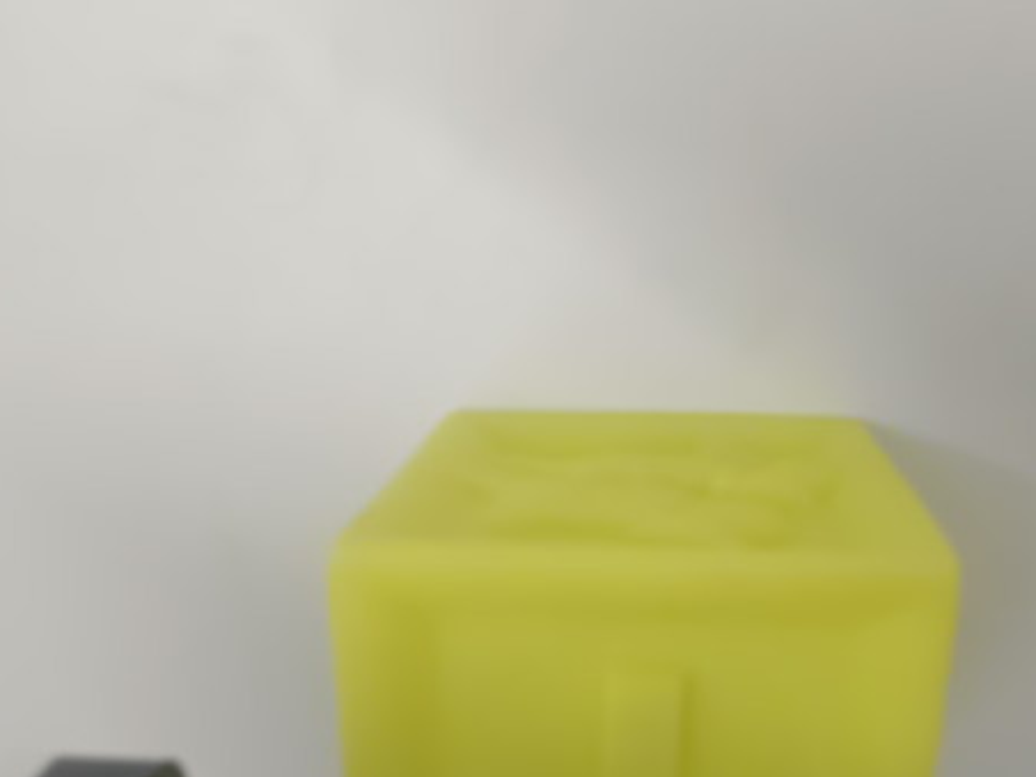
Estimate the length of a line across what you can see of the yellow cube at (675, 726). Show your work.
Physical size ≈ 5.4 cm
Edge pixels: (342, 726), (938, 726)
Size in the image = 938 − 342 = 596 px
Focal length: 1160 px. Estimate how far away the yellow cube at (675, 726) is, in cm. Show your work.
Depth = focal length × physical size ÷ size in the image = 1160 × 5.4 ÷ 596 = 10.5 cm
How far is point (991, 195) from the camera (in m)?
0.141
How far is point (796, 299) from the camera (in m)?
0.145
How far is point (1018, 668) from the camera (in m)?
0.158
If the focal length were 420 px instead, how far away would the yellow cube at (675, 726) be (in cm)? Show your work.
Depth = focal length × physical size ÷ size in the image = 420 × 5.4 ÷ 596 = 3.8 cm
